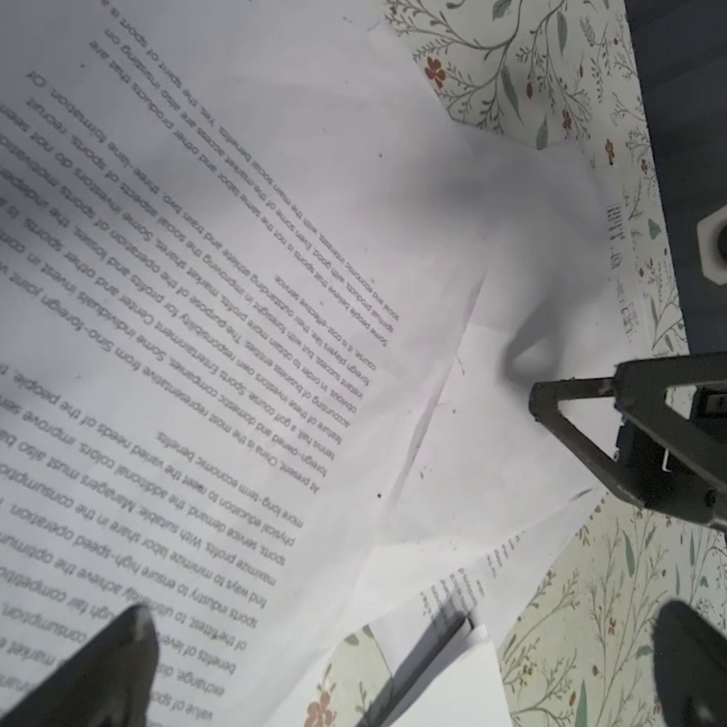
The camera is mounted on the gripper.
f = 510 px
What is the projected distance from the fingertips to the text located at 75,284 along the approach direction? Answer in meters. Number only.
0.073
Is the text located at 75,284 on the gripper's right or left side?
left
